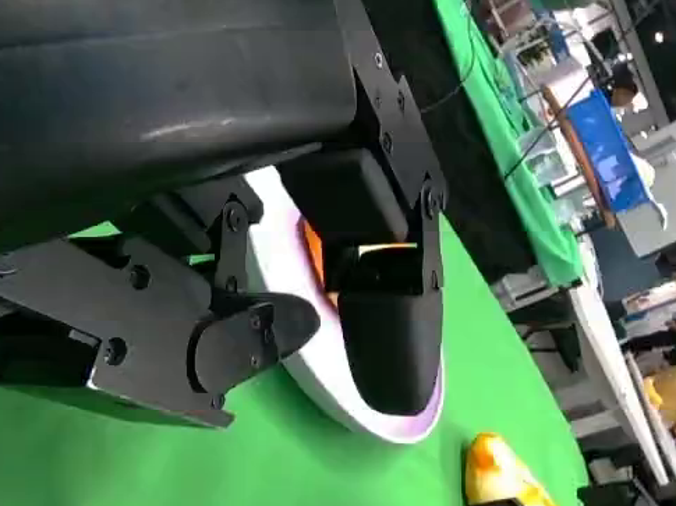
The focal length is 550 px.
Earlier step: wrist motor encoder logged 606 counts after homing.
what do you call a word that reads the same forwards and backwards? It's called a palindrome.
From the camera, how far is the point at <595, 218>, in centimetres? 124.5 centimeters
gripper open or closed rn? It looks at least partly open, with a gap between the fingers.
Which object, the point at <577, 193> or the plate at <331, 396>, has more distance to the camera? the point at <577, 193>
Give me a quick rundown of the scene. A black robotic gripper is over a pale white-and-pink dish on a bright green surface, with something orange partly visible behind the fingers. A yellow-orange item sits nearby on the same surface. The background is a cluttered workspace with another green-covered table.
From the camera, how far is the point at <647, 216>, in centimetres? 130.3 centimeters
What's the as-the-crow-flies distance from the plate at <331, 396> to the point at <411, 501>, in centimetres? 11.4 centimeters
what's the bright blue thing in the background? Looks like a plastic bin or tray
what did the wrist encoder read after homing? 606 counts
